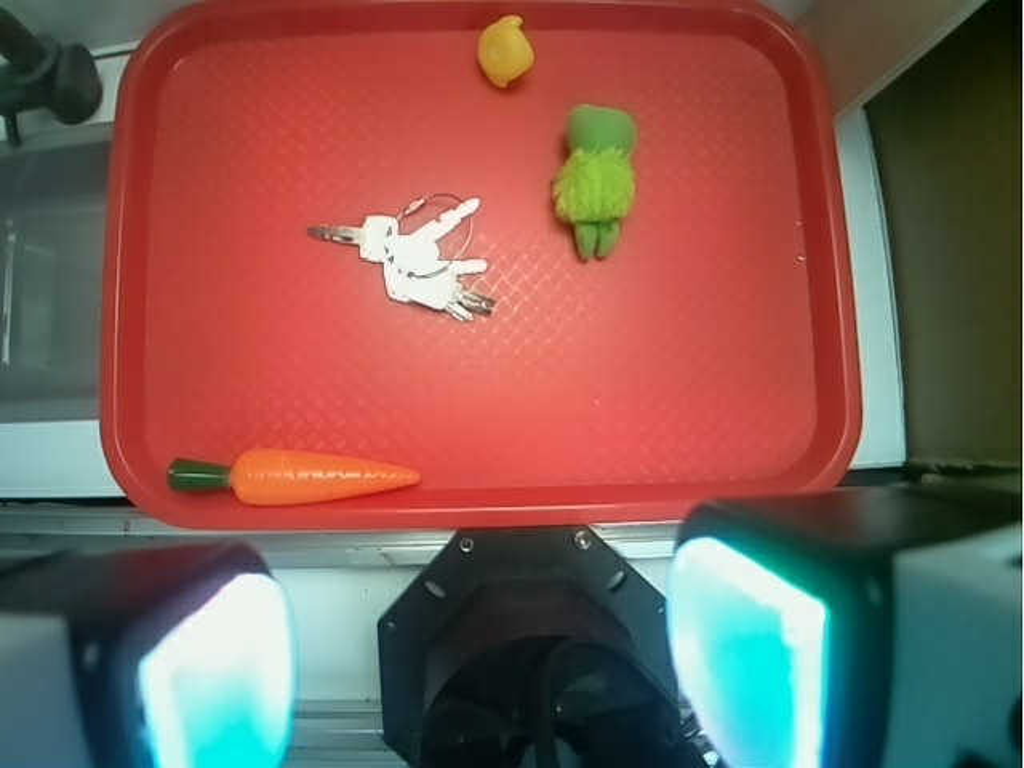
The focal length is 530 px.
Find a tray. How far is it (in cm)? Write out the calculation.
Location: (640, 384)
Opposite edges: (106, 265), (848, 265)
Size in pixels = 848 - 106 = 742 px
Actual size ~ 41.5 cm
Depth = focal length * actual size / size in pixels = 530 * 41.5 / 742 = 29.6 cm
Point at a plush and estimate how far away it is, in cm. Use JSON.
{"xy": [594, 180], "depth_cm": 26.6}
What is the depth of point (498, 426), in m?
0.289
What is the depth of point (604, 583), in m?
0.266
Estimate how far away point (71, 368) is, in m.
0.297
